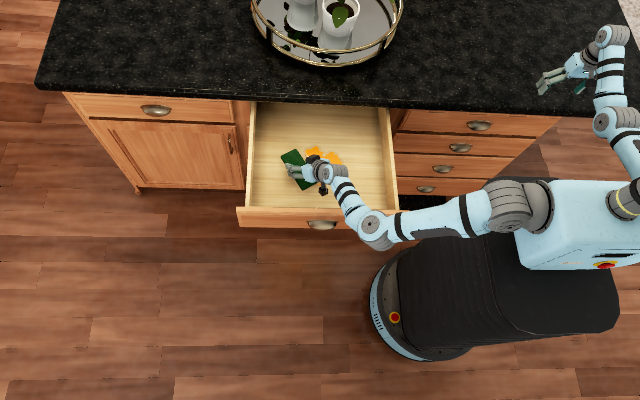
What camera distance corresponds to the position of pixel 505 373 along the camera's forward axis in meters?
1.894

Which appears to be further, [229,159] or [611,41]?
[229,159]

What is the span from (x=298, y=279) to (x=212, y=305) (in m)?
0.423

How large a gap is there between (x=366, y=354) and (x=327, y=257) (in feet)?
1.620

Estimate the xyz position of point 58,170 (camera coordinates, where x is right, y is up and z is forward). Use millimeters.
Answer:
(-1348, 152, 2050)

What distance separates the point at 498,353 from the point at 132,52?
2.014 meters

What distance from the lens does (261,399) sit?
1740 mm

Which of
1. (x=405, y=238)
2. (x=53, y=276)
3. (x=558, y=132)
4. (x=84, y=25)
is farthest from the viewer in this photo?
(x=558, y=132)

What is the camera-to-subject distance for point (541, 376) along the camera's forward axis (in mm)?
1906

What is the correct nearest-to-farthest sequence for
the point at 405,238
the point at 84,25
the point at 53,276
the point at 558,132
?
the point at 405,238, the point at 84,25, the point at 53,276, the point at 558,132

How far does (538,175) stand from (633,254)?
65.91 inches

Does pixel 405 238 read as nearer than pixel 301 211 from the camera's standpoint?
Yes

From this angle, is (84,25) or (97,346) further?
(97,346)

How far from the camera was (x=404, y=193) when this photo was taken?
2.056m

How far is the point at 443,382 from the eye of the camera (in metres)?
1.848

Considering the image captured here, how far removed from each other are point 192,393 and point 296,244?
81.0cm

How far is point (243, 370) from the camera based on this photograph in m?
1.777

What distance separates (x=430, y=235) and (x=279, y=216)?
0.475 metres

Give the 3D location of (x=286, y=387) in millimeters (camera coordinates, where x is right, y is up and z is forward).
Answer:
(-149, -834, 1769)

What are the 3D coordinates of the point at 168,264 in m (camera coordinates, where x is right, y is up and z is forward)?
(-0.733, -0.312, 1.924)

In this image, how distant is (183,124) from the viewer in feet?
4.759

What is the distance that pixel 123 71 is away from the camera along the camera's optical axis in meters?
1.242

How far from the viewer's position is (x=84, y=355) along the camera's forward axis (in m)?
1.733
